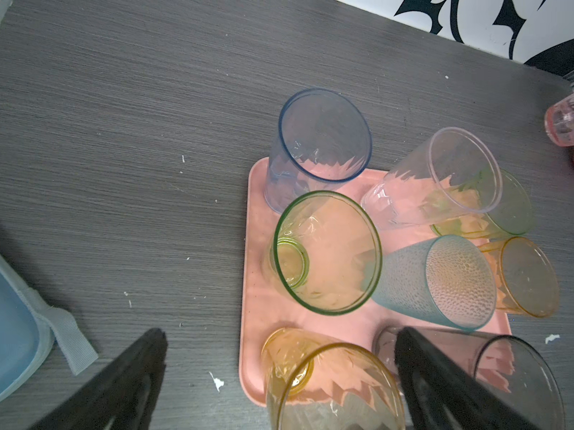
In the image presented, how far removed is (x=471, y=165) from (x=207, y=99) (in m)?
0.336

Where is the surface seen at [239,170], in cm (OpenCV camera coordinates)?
(-6.5, -5.7, 32.1)

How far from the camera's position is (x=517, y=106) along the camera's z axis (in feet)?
1.744

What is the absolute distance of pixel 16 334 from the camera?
0.197 meters

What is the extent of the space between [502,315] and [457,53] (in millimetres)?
497

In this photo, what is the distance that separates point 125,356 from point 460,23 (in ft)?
2.537

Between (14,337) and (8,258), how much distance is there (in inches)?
3.30

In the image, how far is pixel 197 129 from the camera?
1.049 feet

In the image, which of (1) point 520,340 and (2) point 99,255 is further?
(2) point 99,255

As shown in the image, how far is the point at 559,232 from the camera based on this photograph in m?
0.464

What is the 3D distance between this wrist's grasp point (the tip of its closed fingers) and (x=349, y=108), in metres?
0.192

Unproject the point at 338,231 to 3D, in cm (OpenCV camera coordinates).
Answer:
(4.7, 1.4, 22.2)

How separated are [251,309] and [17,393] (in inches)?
8.48

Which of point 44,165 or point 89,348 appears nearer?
point 89,348

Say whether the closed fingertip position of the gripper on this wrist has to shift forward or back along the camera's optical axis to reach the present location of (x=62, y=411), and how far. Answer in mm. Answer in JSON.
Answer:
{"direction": "back", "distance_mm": 39}

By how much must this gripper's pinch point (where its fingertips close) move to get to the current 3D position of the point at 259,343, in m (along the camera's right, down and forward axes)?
(-0.028, 0.088, 0.179)

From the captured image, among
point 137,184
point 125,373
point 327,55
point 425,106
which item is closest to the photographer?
point 125,373

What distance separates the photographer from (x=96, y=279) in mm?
249

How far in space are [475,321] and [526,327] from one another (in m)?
0.273

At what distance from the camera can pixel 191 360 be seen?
25.5 centimetres

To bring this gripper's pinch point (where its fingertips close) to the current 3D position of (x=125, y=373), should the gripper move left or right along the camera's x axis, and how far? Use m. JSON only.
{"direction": "left", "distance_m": 0.044}

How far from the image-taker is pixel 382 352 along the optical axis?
0.294 metres

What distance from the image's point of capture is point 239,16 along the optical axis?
0.387 m

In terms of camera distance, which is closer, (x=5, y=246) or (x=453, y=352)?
(x=453, y=352)

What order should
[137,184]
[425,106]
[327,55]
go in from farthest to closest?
1. [425,106]
2. [327,55]
3. [137,184]

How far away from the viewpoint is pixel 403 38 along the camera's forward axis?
19.21 inches

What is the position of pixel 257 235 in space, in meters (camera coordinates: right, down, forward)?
(-0.037, 0.024, 0.304)
